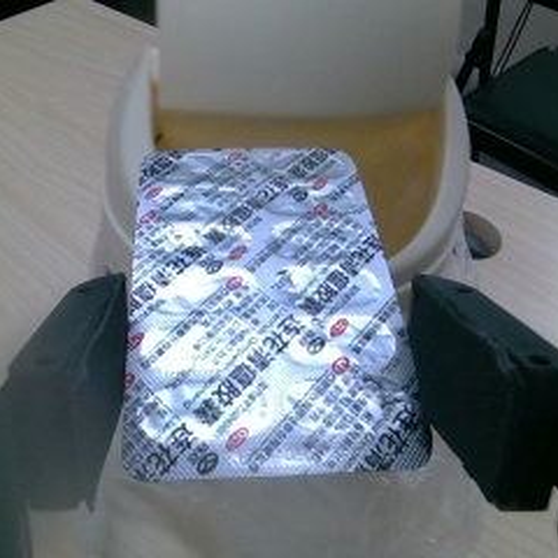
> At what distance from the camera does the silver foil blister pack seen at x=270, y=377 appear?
Around 8.3 centimeters.
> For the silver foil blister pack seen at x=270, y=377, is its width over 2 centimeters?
Yes.
